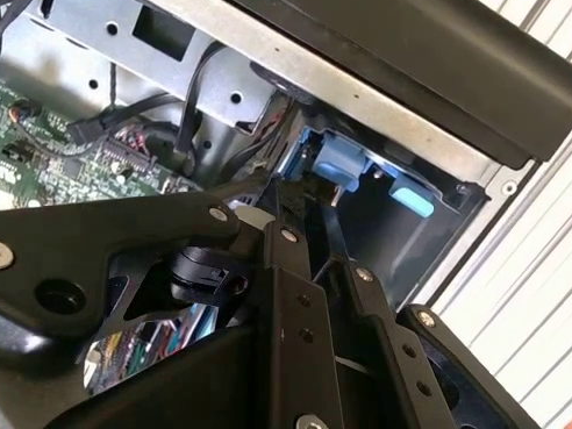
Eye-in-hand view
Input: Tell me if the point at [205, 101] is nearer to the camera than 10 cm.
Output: No.
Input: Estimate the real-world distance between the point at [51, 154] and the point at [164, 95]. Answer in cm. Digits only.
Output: 8.9
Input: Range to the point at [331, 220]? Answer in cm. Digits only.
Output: 14.3
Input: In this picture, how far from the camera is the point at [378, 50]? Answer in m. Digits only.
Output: 0.139
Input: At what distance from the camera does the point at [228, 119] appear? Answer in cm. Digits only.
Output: 21.9
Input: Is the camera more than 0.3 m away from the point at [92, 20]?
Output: No.
